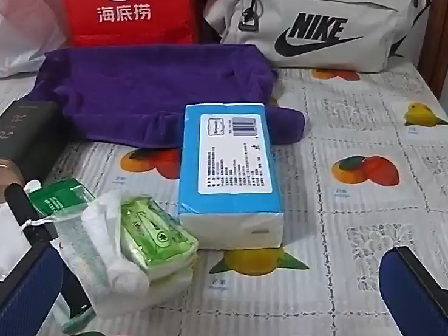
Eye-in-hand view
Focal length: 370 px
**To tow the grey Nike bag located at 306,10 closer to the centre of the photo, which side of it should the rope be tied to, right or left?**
left

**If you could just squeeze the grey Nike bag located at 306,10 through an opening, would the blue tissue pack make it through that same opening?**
yes

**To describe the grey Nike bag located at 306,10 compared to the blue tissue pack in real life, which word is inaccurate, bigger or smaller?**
smaller

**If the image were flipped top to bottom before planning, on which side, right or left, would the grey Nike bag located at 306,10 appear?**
right

